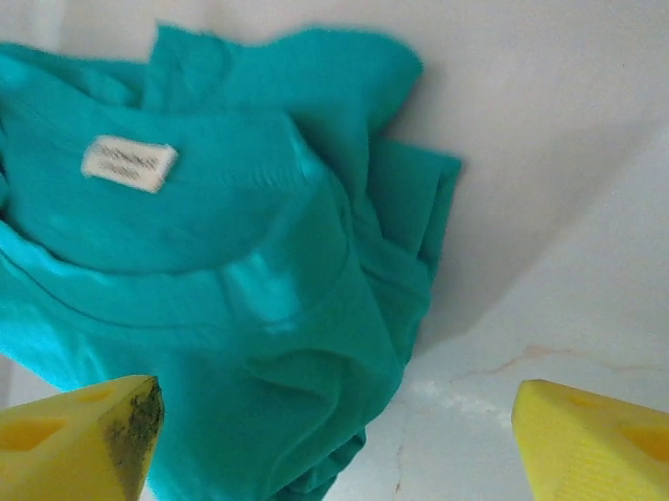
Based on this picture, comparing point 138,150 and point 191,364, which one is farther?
point 138,150

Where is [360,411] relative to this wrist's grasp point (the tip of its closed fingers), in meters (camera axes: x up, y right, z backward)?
(-0.009, 0.006, -0.014)

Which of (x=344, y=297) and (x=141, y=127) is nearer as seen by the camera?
(x=344, y=297)

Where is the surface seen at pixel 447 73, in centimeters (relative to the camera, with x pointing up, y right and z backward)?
(5.2, 3.4, -11.9)

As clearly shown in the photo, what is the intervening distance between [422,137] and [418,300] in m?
0.050

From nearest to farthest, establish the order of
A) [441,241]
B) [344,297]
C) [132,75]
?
[344,297]
[441,241]
[132,75]

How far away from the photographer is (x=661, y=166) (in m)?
0.098

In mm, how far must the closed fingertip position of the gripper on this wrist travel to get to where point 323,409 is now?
10

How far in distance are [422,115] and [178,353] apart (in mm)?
99

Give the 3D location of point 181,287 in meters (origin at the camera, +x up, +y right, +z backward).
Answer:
(-0.010, -0.041, -0.111)

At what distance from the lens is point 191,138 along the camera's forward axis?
13.2 centimetres

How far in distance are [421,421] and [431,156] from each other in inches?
3.56

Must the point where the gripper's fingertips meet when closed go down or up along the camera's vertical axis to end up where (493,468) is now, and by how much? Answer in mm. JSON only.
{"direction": "down", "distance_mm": 37}

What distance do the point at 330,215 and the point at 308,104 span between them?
0.041 m

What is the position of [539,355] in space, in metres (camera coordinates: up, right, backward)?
(-0.031, 0.061, -0.120)

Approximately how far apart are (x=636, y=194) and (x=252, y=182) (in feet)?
0.332

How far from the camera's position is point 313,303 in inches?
3.75

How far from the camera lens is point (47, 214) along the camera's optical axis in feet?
0.479

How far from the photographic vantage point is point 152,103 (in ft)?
0.484

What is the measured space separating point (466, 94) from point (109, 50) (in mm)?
173

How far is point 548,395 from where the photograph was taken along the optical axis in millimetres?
81

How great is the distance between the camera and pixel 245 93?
0.133 m

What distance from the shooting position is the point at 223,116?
0.128 metres

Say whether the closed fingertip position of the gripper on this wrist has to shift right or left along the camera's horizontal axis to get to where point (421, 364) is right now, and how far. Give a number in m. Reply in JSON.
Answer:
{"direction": "right", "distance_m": 0.029}

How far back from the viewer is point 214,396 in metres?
0.104

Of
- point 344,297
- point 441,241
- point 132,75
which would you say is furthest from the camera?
point 132,75

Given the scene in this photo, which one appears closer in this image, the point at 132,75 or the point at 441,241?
the point at 441,241
